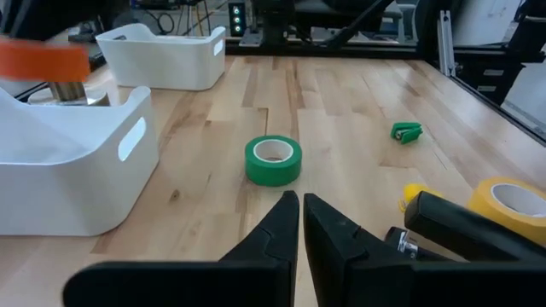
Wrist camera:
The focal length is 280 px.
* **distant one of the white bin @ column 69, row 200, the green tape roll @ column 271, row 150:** The green tape roll
